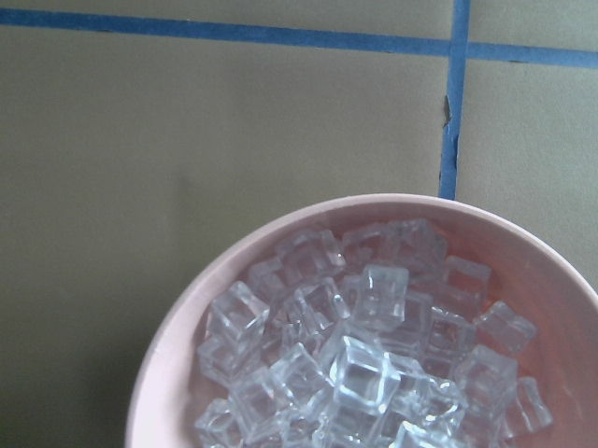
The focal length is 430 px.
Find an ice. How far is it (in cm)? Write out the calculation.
Pixel: (505, 330)
Opposite edges: (484, 313), (524, 345)
Span in pixels = sqrt((524 - 484)^2 + (345 - 313)^2) = 51 px
Physical span: about 2.4 cm
Distance from the camera = focal length * physical span / span in pixels = 430 * 2.4 / 51 = 20.2 cm
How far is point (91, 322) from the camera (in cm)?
26.2
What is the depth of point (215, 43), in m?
0.260
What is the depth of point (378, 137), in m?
0.262
